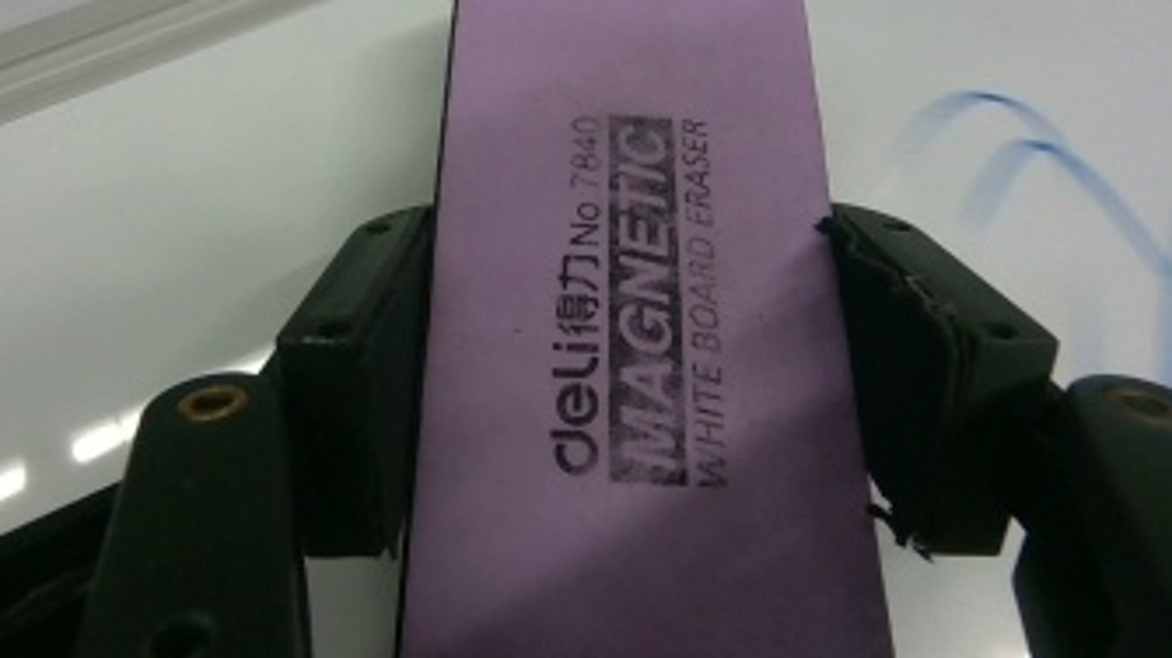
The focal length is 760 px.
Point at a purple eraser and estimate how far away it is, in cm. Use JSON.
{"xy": [641, 523], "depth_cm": 7.5}
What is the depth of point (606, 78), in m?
0.093
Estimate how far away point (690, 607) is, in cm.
7.3
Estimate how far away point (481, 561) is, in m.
0.073
